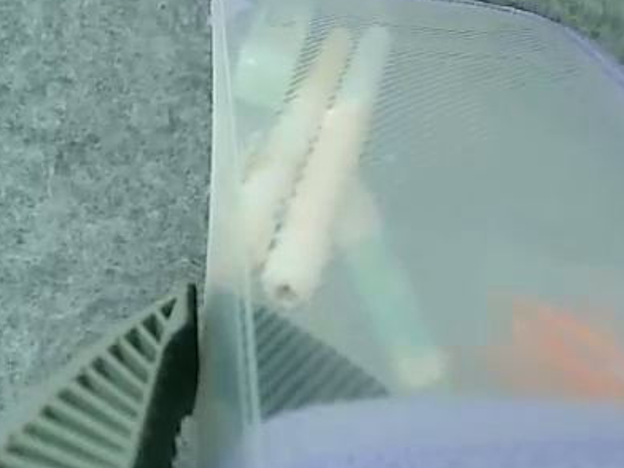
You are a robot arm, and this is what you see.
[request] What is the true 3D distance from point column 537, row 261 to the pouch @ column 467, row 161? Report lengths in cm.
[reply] 3
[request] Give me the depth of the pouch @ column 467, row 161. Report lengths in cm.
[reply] 19
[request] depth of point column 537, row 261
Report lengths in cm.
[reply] 19
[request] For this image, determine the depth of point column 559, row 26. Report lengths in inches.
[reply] 10
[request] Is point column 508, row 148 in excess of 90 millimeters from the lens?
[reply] Yes
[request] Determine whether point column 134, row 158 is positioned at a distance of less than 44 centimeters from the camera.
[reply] Yes
